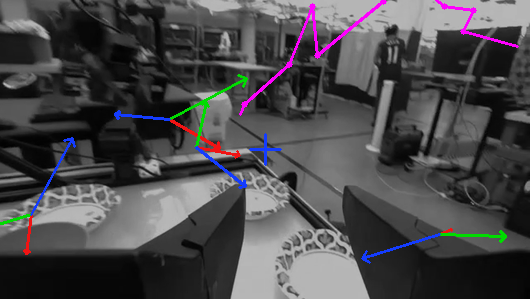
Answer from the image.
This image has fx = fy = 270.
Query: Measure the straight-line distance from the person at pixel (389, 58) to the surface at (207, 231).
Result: That's roughly 356 cm.
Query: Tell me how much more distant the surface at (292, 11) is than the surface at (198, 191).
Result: Looks like 396 cm.
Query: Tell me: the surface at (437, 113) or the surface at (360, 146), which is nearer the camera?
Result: The surface at (437, 113) is closer to the camera.
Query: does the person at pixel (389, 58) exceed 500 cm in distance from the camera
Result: no
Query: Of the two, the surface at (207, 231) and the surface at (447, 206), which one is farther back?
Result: I'd go with the surface at (447, 206).
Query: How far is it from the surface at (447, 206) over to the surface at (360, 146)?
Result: Close to 131 cm.
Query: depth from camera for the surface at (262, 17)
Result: 463 cm from the camera.
